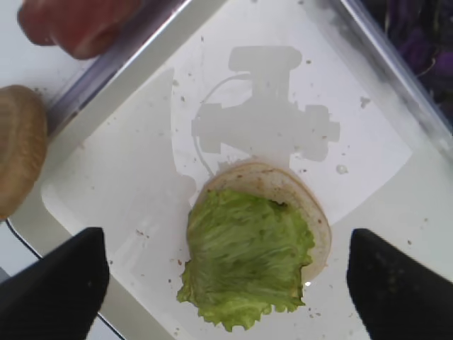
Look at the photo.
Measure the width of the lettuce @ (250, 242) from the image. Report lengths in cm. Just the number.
6

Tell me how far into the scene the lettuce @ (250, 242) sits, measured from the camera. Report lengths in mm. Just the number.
193

